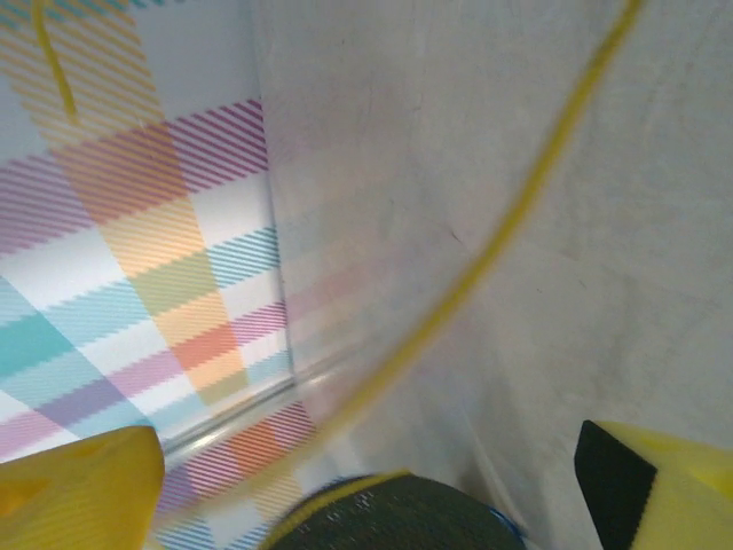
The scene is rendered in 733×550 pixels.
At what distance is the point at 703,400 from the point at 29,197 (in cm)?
44.3

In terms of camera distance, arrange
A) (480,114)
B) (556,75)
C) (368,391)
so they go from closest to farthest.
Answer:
(556,75) → (480,114) → (368,391)

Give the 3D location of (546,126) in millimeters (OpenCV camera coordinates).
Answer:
(61, -49, 146)

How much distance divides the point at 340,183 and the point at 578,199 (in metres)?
0.18

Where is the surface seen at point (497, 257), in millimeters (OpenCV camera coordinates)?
(59, -8, 195)

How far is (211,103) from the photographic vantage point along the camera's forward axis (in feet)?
1.24

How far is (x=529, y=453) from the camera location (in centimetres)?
23.6

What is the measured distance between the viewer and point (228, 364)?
76.1 centimetres

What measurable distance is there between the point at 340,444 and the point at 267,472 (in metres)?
0.25

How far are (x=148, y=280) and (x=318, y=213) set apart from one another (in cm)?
25.0

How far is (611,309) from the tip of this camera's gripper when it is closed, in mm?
106

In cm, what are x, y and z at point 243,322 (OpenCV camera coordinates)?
(-17.8, 7.0, 68.1)

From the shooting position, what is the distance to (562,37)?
129 mm

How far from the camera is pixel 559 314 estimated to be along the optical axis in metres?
0.18

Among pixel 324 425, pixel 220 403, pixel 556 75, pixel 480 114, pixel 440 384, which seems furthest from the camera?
pixel 220 403

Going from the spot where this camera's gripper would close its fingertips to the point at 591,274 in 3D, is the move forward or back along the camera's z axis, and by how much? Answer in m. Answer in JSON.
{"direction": "forward", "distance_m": 0.062}

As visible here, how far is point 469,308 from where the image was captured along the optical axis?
0.23m

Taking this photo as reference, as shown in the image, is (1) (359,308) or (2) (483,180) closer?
(2) (483,180)

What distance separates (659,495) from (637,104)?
3.85 inches

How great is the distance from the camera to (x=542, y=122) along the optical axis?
147 mm

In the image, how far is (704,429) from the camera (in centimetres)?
14.0

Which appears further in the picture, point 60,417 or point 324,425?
point 324,425

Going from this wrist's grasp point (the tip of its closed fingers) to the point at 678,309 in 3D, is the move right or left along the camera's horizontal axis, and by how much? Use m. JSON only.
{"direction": "right", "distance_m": 0.092}

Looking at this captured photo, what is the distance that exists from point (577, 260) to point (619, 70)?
2.48 inches

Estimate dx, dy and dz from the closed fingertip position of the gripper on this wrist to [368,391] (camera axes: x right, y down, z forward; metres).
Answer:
(0.006, 0.080, 0.359)

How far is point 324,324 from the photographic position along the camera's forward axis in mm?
498

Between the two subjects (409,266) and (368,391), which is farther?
(368,391)
